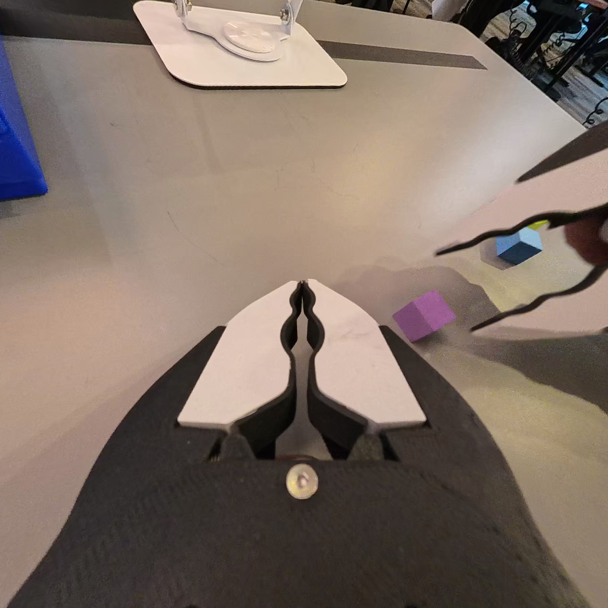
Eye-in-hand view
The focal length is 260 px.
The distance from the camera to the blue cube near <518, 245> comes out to 24.6cm.
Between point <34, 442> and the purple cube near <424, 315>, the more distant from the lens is the purple cube near <424, 315>.
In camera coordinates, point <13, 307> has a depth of 13.9cm.
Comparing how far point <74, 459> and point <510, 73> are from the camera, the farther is point <510, 73>.
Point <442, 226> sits 26.4cm from the camera.
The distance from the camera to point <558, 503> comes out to 16.7cm.
